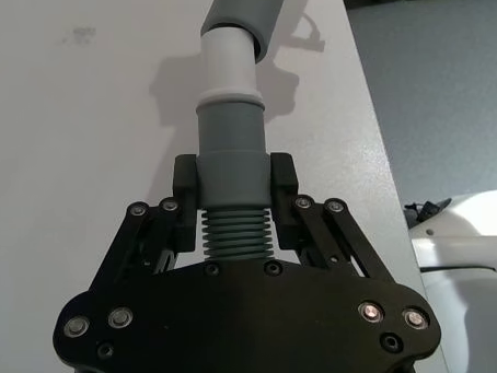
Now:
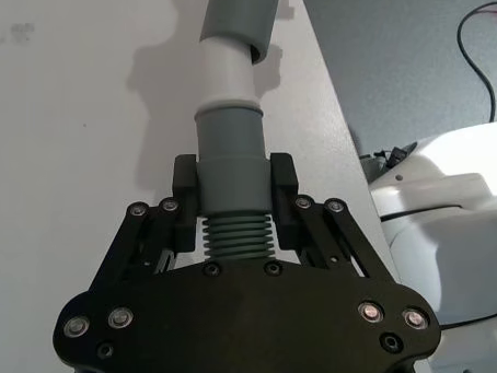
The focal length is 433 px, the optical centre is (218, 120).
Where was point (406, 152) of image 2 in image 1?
[439, 207]
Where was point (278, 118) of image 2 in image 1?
[317, 139]
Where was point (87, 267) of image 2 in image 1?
hidden
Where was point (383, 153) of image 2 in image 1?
[414, 206]
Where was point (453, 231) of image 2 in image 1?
[486, 293]
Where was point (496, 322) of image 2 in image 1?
out of view
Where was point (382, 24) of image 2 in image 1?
[422, 78]
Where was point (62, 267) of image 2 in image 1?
[94, 254]
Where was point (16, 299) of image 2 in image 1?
[47, 279]
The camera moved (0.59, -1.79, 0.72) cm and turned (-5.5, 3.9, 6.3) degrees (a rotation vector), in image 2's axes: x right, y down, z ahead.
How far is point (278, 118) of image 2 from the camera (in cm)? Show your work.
In image 1: (317, 139)
Lens distortion: small
With the camera's turn undone = (317, 139) rotated by (5.5, -3.9, -6.3) degrees = (286, 88)
Shift in y = 88 - 118 = -30 px
Pixels from centre = 88 - 120 = -32 px
Depth = (focal length * move down - pixels from centre * move ahead) / shift = (433 * (-1.79) - (-32) * 0.72) / (-30) = (-775.07 - (-23.04)) / (-30) = -752.03 / (-30) = 25.1 cm
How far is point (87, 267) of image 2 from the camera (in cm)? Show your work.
In image 1: hidden, so can't triangulate
Depth ≈ 20.8 cm
